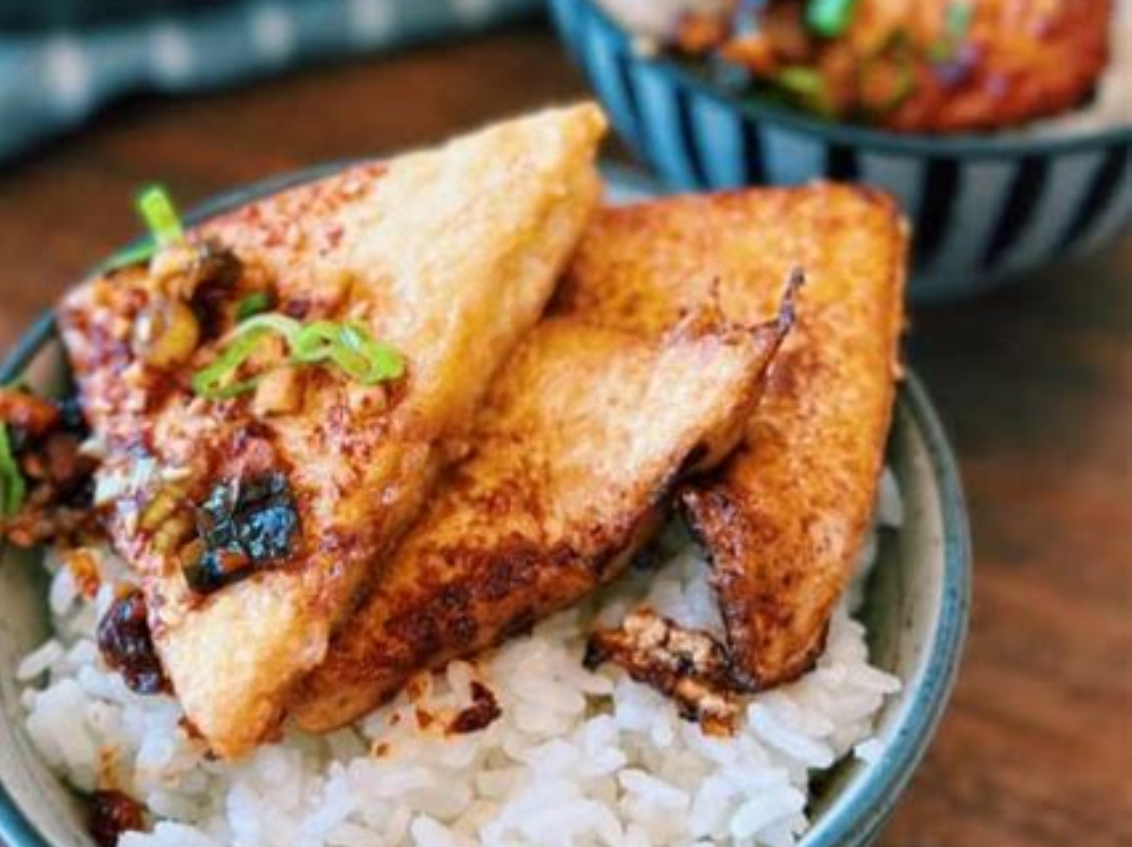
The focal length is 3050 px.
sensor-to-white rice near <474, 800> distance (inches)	12.5
